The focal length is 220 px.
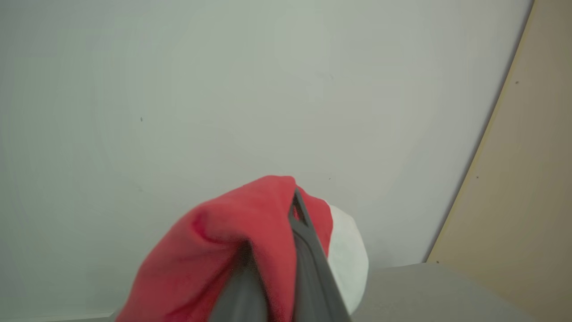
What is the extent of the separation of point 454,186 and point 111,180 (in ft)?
4.315

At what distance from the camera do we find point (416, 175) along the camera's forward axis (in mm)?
865

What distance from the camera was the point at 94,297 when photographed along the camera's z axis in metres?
0.516

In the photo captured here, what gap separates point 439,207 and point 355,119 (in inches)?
27.52

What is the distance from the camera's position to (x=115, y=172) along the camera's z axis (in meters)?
0.460

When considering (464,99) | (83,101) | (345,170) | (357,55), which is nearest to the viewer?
(83,101)

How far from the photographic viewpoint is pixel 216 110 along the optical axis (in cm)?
50.8

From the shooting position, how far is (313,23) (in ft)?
1.763

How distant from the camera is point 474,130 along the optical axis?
0.955 meters

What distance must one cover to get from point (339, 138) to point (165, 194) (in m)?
0.503

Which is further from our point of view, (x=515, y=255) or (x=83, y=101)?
(x=515, y=255)

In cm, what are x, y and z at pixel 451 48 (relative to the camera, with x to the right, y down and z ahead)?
(58.1, -45.5, 72.7)

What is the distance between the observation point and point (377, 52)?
2.065 ft

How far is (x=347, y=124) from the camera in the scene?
0.665 m

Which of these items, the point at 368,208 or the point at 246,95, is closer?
the point at 246,95

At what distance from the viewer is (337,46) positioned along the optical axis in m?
0.579

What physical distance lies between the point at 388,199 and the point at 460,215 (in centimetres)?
34.3

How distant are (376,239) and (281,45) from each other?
2.529 ft

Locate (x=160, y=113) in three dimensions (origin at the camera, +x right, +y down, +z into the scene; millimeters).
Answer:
(-267, -140, 463)

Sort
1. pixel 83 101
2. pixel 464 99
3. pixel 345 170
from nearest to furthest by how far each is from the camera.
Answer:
pixel 83 101 → pixel 345 170 → pixel 464 99

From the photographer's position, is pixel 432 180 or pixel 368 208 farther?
pixel 432 180

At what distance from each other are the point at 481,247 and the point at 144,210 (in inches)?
44.58

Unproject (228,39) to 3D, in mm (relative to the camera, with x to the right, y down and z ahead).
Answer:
(-124, -308, 475)
